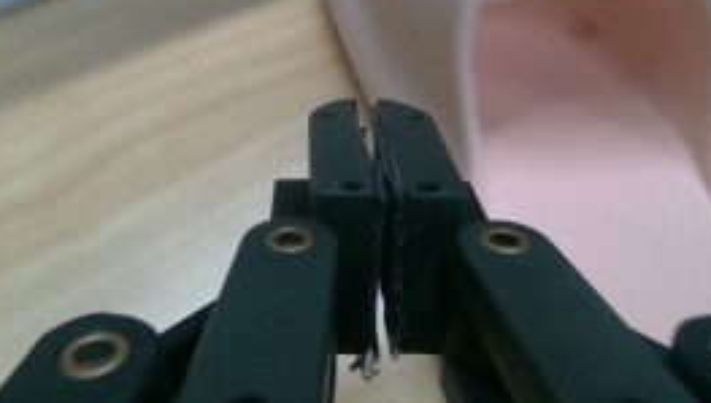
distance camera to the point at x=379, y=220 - 87 millimeters
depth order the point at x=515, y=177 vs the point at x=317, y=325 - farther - the point at x=515, y=177
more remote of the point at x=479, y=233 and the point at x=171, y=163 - the point at x=171, y=163
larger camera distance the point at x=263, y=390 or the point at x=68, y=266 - the point at x=68, y=266
